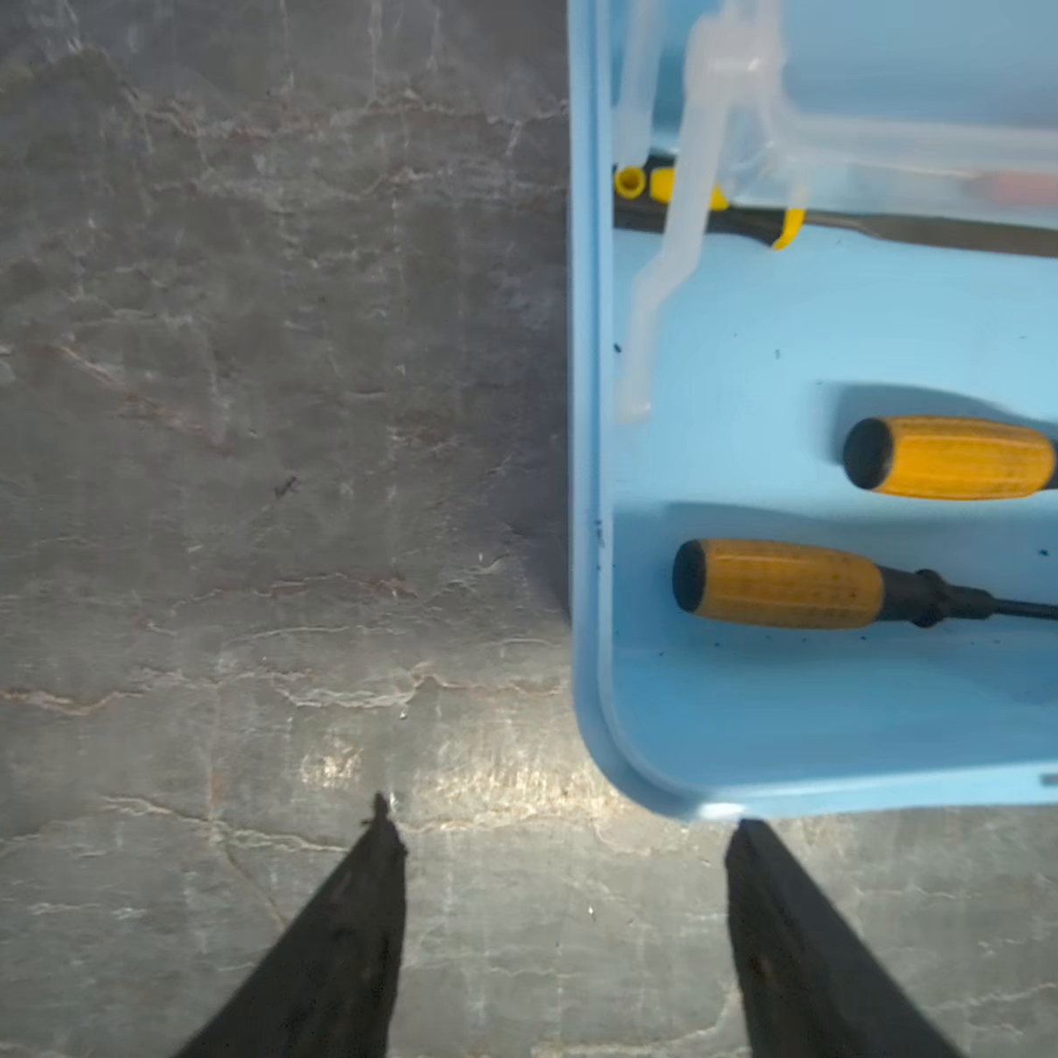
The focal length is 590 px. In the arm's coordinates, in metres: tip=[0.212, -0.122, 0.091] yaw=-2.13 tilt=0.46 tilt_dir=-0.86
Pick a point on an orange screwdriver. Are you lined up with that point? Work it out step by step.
Orange screwdriver: at (750, 582)
Where the gripper would land: (512, 699)
Error right in the image: about 0.063 m
Error up in the image: about 0.033 m
Image right, in the arm's axes = (cos(yaw), sin(yaw)) = (cos(-2.13), sin(-2.13)) = (-0.531, -0.848)
Image up, in the arm's axes = (-sin(yaw), cos(yaw)) = (0.848, -0.531)
Move = error right * image right + error up * image up = 0.063 * (-0.531, -0.848) + 0.033 * (0.848, -0.531) = (-0.005, -0.071) m
Target = tip + move = (0.212, -0.122) + (-0.005, -0.071) = (0.207, -0.193) m
Length of the move = sqrt((-0.005)^2 + (-0.071)^2) = 0.071 m
Lined up (within 0.02 m)? 0.071 >= 0.02, so no
